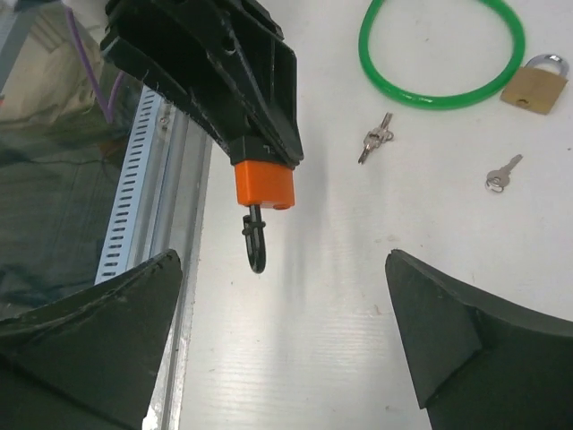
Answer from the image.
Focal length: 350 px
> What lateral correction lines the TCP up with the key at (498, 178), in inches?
I'd say 8.1 inches to the right.
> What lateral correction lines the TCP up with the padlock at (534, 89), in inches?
I'd say 9.9 inches to the right.
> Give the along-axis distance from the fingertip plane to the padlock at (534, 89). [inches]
About 9.6 inches, forward only.
